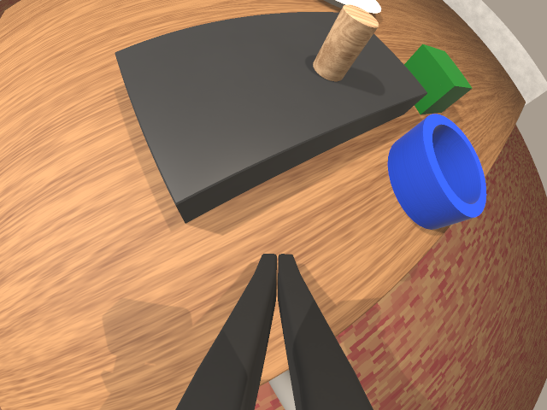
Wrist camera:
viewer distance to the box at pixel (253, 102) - 13.1 cm
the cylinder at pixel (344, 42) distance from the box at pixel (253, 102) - 6.9 cm
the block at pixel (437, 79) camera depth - 20.0 cm
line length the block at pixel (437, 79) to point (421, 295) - 110.9 cm
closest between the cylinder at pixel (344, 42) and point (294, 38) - The cylinder at pixel (344, 42)
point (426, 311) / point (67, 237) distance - 133.2 cm
